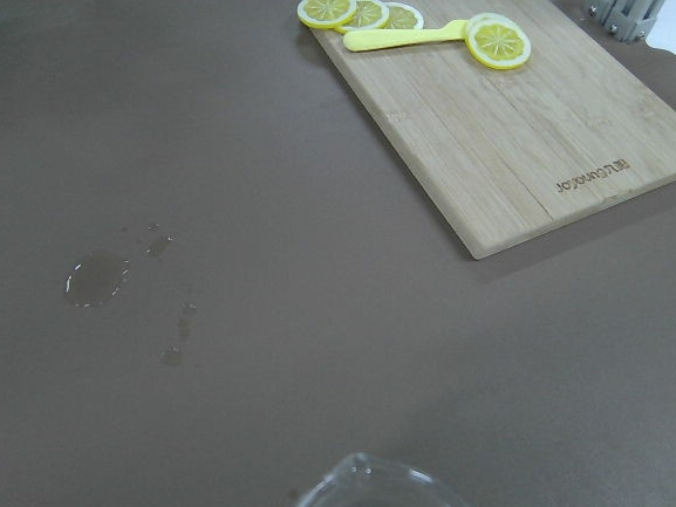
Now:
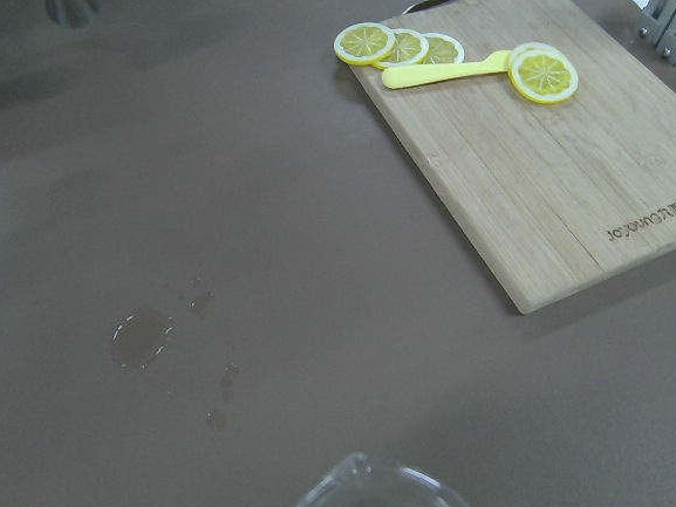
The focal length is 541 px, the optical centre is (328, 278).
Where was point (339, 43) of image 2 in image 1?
[302, 8]
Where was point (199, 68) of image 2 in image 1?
[162, 29]
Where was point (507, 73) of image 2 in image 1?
[464, 40]
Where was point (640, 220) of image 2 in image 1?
[587, 175]
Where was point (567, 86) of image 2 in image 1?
[520, 53]
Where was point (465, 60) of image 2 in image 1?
[424, 27]
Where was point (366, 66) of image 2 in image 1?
[328, 29]
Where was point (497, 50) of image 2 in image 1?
[454, 20]
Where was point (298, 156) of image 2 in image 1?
[259, 112]
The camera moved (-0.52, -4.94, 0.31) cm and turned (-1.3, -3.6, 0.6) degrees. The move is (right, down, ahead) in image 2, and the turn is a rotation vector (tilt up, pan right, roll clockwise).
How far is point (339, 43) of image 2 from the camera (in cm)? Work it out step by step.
Match in image 1: (302, 8)
Lens distortion: small
Without the rotation = (302, 8) rotated by (1.3, 3.6, -0.6) degrees = (333, -7)
Parallax in y = -7 - 43 = -50 px
Pixels from centre = -7 - 278 = -285 px
Depth = (focal length * move down - pixels from centre * move ahead) / parallax = (541 * (-4.94) - (-285) * 0.31) / (-50) = (-2672.54 - (-88.35)) / (-50) = -2584.19 / (-50) = 51.7 cm
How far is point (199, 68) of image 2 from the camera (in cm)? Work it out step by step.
Match in image 1: (162, 29)
Lens distortion: small
Without the rotation = (162, 29) rotated by (1.3, 3.6, -0.6) degrees = (194, 20)
Parallax in y = 20 - 68 = -48 px
Pixels from centre = 20 - 278 = -258 px
Depth = (focal length * move down - pixels from centre * move ahead) / parallax = (541 * (-4.94) - (-258) * 0.31) / (-48) = (-2672.54 - (-79.98)) / (-48) = -2592.56 / (-48) = 54.0 cm
